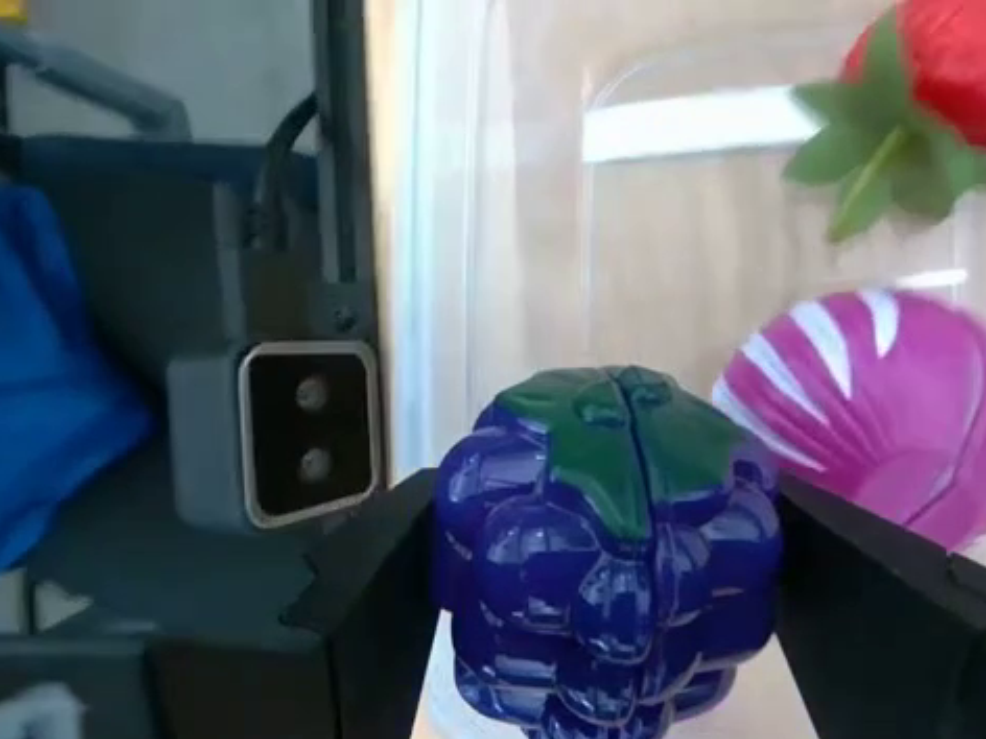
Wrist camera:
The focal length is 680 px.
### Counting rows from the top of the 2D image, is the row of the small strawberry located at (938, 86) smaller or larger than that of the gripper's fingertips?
Smaller

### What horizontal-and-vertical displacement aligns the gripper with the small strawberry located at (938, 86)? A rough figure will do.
6cm to the right, 6cm up

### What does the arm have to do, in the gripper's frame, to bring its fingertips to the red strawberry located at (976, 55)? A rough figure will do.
6cm to the right, 7cm up, 3cm forward

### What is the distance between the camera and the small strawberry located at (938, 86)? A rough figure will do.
Roughly 11cm

